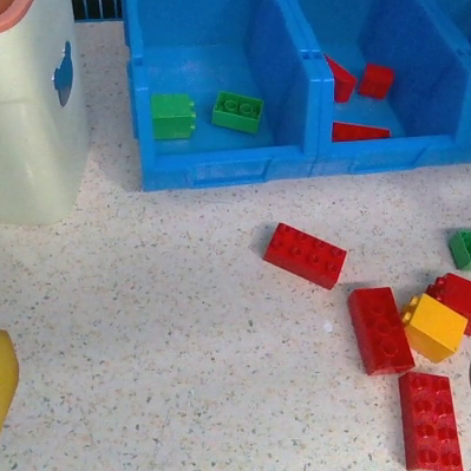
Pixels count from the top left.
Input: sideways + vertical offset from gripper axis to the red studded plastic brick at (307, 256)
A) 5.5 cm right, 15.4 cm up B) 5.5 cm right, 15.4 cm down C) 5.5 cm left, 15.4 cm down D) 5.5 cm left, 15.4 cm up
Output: B) 5.5 cm right, 15.4 cm down
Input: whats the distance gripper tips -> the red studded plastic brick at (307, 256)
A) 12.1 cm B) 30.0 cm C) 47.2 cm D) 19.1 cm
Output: B) 30.0 cm
